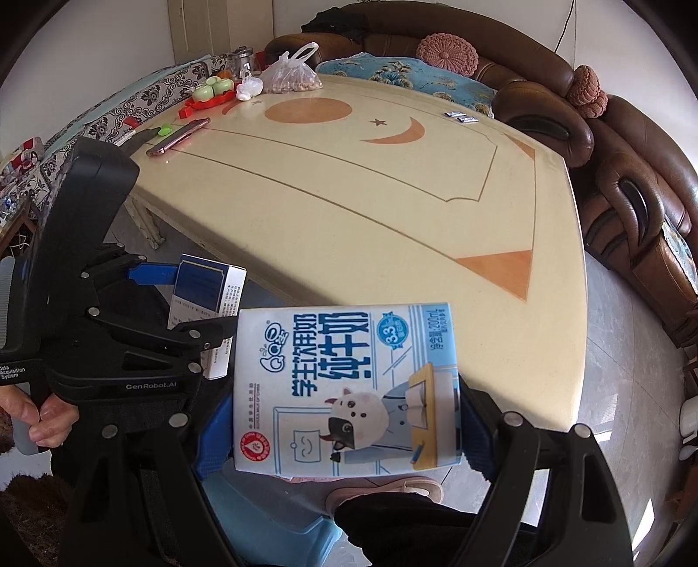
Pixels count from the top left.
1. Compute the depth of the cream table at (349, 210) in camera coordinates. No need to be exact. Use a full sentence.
From the lens, the cream table at (349, 210) is about 13 in away.
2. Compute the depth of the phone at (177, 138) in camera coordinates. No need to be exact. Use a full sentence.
From the lens, the phone at (177, 138) is about 17 in away.
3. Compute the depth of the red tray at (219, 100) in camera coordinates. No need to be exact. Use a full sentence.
From the lens, the red tray at (219, 100) is about 22 in away.
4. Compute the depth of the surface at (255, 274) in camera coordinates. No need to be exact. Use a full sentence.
From the lens, the surface at (255, 274) is about 12 in away.
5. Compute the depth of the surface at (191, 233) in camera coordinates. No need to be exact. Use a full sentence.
From the lens, the surface at (191, 233) is about 13 in away.
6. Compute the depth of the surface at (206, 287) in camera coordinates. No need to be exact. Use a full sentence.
From the lens, the surface at (206, 287) is about 7 in away.
